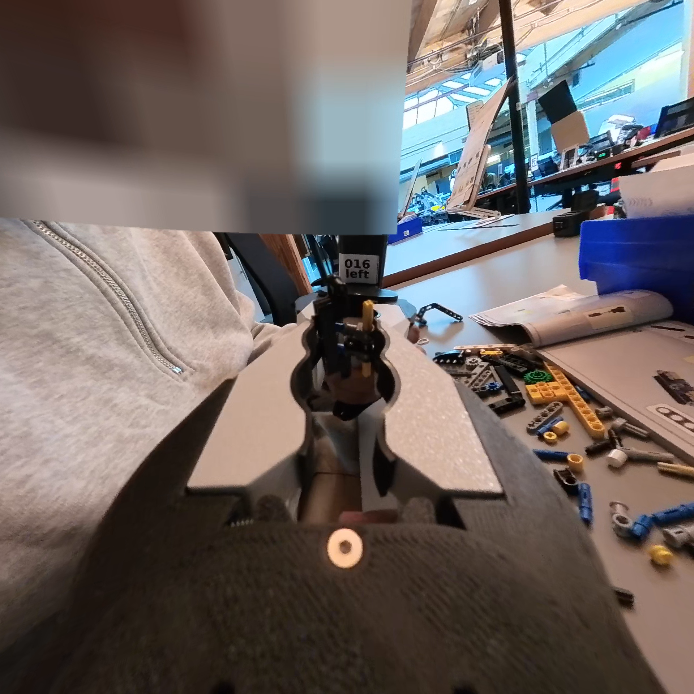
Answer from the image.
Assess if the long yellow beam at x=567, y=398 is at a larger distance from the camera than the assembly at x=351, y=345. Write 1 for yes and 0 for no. 1
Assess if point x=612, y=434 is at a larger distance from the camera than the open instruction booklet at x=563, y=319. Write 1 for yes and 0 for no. 0
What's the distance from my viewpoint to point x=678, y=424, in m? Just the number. 0.183
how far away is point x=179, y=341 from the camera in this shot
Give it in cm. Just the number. 23.5
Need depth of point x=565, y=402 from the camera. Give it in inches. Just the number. 9.4
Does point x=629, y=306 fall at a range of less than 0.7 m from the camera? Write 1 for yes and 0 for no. 1
